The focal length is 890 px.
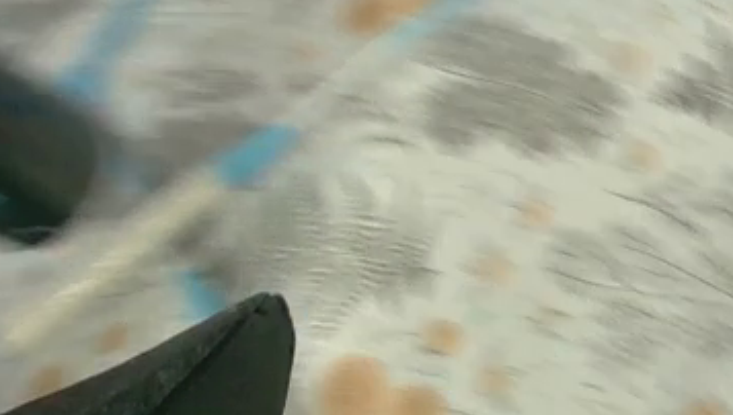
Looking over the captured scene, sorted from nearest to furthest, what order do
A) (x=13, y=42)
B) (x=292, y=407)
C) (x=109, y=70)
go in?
(x=292, y=407)
(x=109, y=70)
(x=13, y=42)

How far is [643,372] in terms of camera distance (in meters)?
0.384

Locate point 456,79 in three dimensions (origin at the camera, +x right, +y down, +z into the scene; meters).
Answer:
(0.053, -0.073, 0.504)

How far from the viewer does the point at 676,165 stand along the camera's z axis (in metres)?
0.412

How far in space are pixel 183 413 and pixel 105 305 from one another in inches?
19.12

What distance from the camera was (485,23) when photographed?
20.00 inches

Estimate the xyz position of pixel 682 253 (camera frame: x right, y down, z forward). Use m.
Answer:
(0.147, 0.022, 0.395)

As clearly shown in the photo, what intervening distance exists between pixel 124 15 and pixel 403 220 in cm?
31.3

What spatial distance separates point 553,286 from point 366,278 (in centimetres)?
10.8

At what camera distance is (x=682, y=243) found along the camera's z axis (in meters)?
0.397

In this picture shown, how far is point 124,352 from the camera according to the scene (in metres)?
0.557

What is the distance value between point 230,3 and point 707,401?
419mm

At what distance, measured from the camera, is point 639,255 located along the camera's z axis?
406 millimetres

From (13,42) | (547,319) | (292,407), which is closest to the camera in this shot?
(547,319)

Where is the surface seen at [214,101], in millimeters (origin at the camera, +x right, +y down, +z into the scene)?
(-94, -68, 602)

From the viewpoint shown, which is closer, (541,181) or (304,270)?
(541,181)

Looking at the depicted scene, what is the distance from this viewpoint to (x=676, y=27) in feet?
1.446

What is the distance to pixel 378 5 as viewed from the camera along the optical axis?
0.557 metres

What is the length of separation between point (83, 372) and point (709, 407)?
1.224ft

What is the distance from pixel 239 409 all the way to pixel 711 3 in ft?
1.261

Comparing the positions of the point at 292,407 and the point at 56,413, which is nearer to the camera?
the point at 56,413

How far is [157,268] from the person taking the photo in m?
0.571

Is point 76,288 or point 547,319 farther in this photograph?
point 76,288
